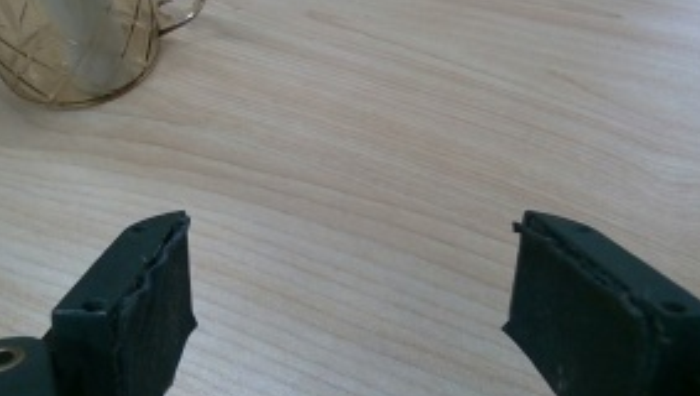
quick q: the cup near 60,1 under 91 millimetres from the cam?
no
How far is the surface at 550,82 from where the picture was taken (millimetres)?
240 millimetres
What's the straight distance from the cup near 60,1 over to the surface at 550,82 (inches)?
7.8 inches
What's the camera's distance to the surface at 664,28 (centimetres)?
26.7 centimetres
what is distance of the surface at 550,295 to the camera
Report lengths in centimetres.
9.3 centimetres
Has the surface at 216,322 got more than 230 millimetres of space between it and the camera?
no
